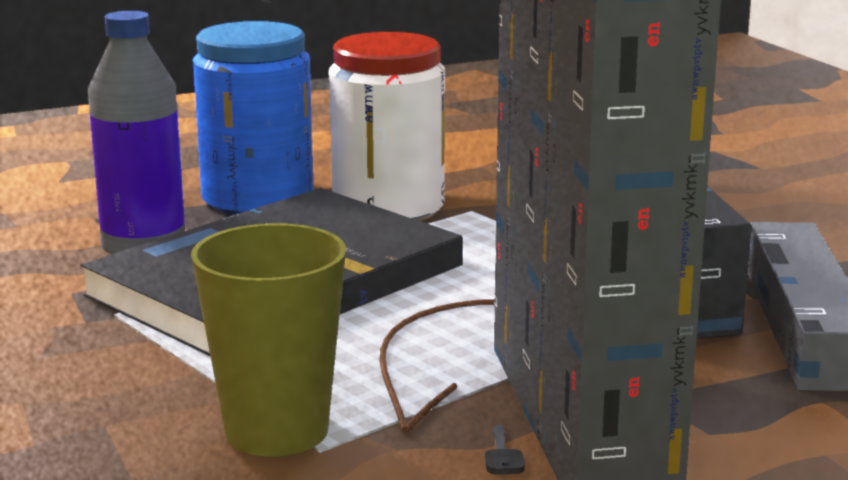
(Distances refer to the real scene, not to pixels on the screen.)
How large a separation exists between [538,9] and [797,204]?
0.492 meters

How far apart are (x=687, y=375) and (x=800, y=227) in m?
0.331

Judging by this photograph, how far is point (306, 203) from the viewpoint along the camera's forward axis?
3.592ft

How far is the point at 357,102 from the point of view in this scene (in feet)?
3.555

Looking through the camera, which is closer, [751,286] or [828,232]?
[751,286]

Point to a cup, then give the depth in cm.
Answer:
[272, 331], 75.1 cm

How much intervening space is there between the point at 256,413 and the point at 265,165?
37.6 centimetres

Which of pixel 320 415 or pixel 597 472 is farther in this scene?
pixel 320 415

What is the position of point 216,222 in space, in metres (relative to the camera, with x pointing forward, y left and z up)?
(1.057, 0.150, 0.013)

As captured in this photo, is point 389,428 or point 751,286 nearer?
point 389,428

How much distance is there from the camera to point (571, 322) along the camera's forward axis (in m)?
0.713

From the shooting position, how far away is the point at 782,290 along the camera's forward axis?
2.978 feet

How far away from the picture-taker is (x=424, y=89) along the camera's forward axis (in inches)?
42.72

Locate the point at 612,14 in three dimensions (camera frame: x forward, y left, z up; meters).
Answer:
(0.640, -0.082, 0.098)

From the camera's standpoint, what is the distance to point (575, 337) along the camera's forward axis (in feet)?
2.321

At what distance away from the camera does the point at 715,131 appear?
1346mm

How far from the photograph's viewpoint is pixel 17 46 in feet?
4.552

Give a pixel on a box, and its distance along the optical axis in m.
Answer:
(802, 301), 0.888 m

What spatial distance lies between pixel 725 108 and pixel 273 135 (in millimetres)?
509
